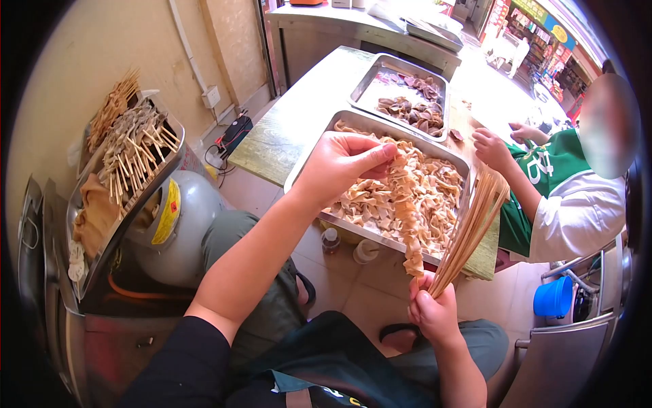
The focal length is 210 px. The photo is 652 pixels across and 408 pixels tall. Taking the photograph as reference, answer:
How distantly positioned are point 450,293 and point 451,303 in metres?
0.015

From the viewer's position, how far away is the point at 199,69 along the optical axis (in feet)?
2.302

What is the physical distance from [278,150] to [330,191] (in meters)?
0.230

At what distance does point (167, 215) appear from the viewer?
12.87 inches

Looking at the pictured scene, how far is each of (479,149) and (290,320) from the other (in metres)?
0.591

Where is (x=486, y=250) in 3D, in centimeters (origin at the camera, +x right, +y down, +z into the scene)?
(36.5, 11.1, 34.9)

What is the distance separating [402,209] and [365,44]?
2.851ft

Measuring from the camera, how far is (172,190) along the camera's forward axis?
35.0cm

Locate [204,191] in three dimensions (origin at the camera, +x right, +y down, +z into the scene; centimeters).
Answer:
(-29.0, -2.3, 45.4)

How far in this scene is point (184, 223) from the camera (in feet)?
1.213

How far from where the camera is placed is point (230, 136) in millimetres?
952

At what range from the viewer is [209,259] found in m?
0.343

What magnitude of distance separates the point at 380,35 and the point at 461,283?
1195 millimetres

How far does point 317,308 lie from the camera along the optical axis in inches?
30.89

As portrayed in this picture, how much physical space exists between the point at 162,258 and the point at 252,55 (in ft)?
3.573

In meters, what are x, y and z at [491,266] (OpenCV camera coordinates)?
(0.372, 0.145, 0.329)

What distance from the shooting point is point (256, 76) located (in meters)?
1.045

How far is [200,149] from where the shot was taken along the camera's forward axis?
2.823 feet
